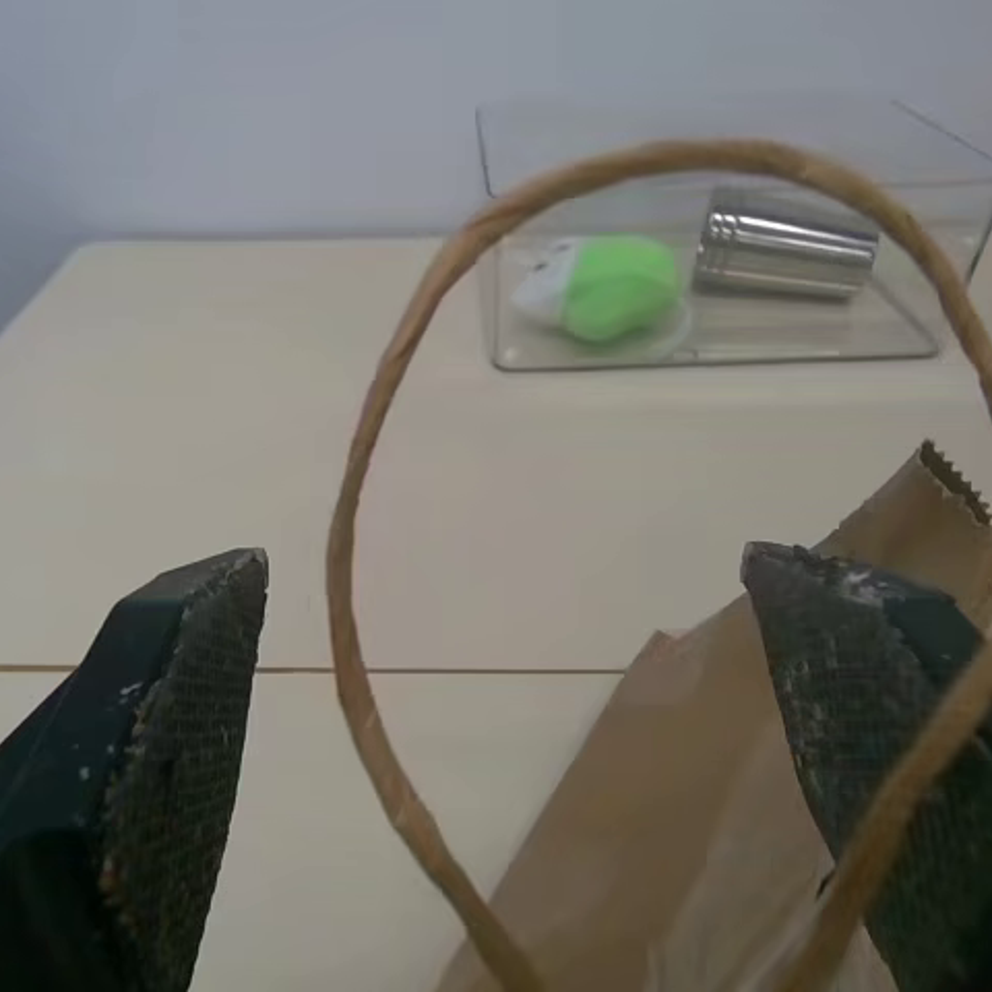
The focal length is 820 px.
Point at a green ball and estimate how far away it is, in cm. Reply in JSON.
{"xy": [623, 288], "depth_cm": 42.7}
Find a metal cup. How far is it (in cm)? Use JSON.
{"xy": [776, 246], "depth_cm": 45.9}
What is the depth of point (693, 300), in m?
0.470
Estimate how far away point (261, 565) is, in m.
0.104
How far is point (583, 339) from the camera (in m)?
0.437
